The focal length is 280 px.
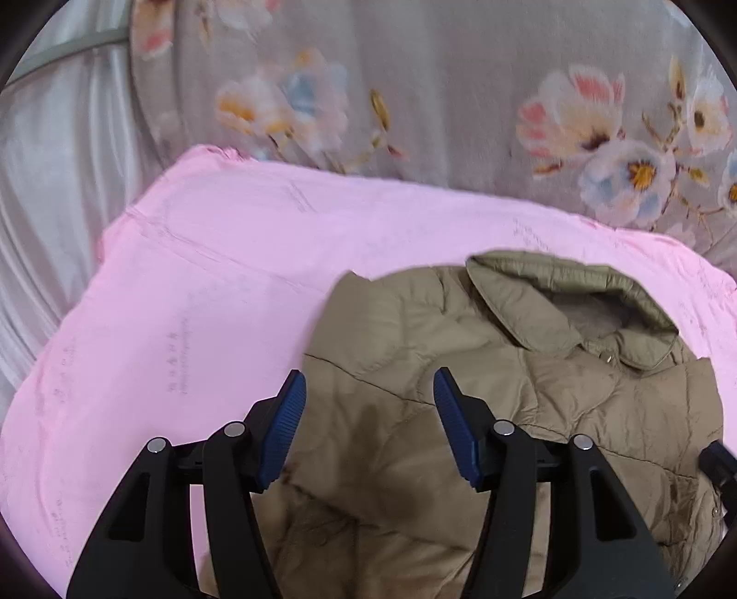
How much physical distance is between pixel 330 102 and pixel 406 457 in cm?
46.8

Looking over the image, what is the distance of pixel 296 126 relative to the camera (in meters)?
0.415

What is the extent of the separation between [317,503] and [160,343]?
0.756 feet

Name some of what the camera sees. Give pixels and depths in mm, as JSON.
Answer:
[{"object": "pink sheet", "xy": [207, 258], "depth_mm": 304}]

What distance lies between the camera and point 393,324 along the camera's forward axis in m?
0.231

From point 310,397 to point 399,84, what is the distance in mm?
409

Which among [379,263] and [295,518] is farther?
[379,263]

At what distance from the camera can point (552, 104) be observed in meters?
0.265

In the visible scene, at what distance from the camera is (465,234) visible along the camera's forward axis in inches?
13.69

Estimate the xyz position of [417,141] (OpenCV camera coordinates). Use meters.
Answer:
(0.076, -0.247, 0.391)

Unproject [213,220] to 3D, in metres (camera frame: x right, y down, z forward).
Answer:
(-0.211, -0.106, 0.333)

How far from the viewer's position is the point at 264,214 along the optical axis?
35.3 centimetres

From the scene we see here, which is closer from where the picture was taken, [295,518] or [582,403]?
[295,518]

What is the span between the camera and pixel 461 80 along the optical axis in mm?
288

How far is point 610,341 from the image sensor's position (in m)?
0.208

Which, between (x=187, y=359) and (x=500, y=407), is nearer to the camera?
(x=500, y=407)

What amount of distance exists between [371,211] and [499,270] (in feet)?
0.679

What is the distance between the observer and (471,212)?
378 mm
